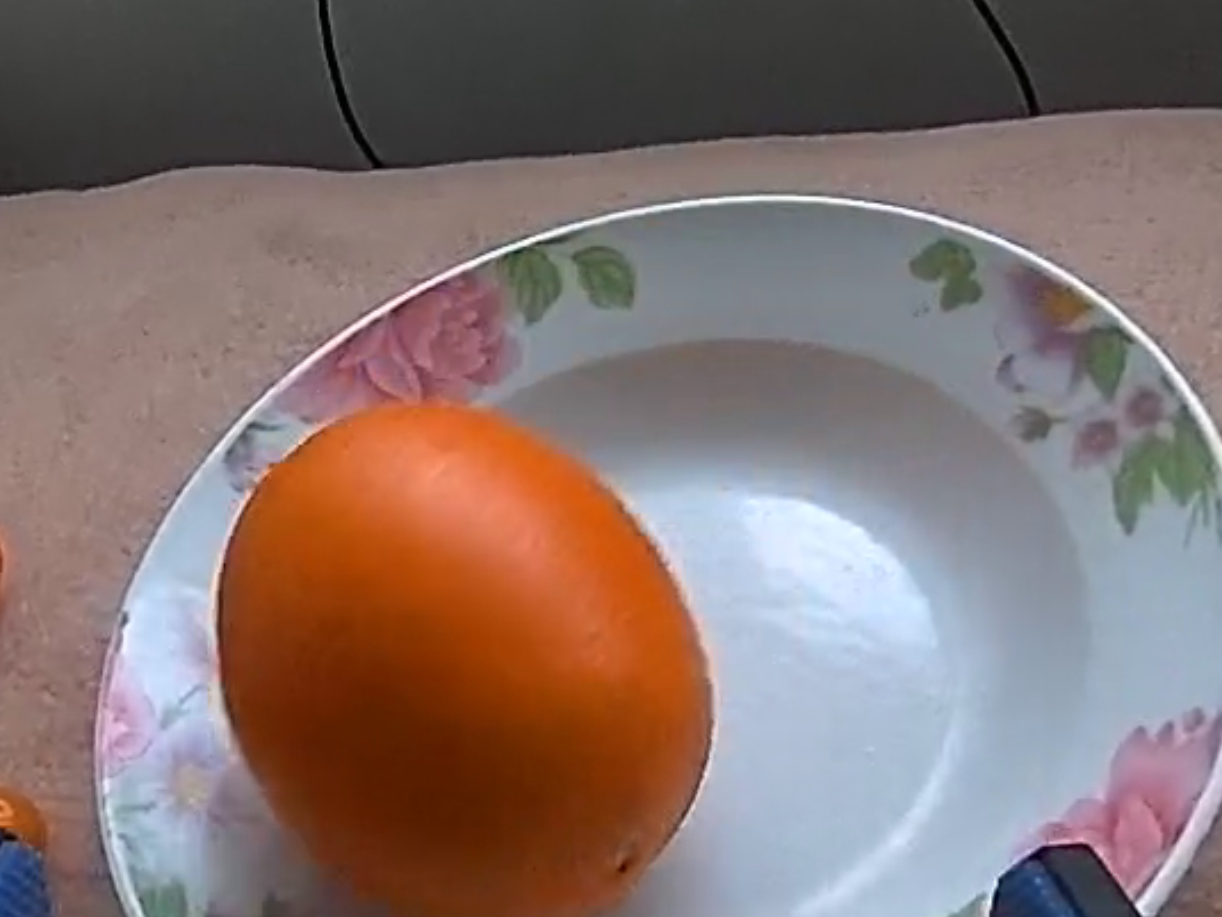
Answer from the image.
Which is the smaller object in reality, the white flowered plate at [949, 516] or the large orange at [468, 692]?
The large orange.
To bring the white flowered plate at [949, 516] to the large orange at [468, 692], is the motion to the right or to the left in the image?
Left.
The white flowered plate at [949, 516] remains still. In the picture, must the large orange at [468, 692] travel down or up to get to it?
Up.
